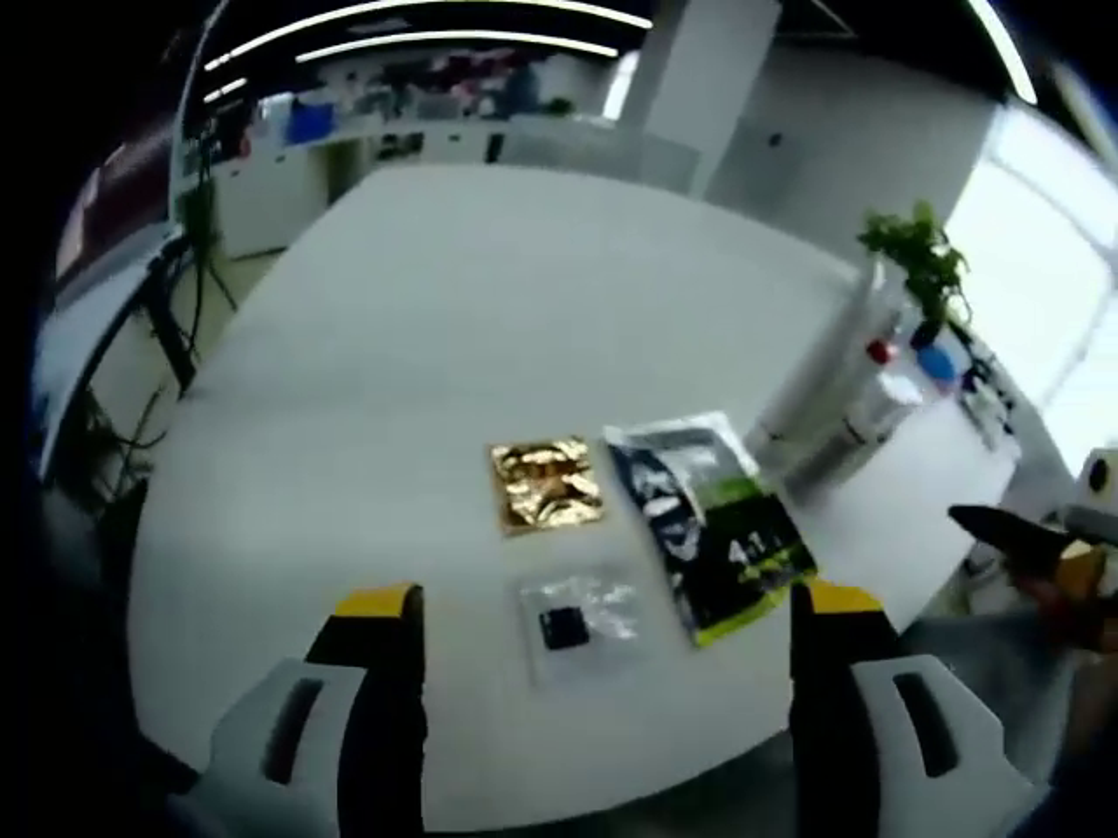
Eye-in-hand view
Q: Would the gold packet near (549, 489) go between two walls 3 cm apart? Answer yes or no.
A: No.
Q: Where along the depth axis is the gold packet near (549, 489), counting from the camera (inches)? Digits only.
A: 8.8
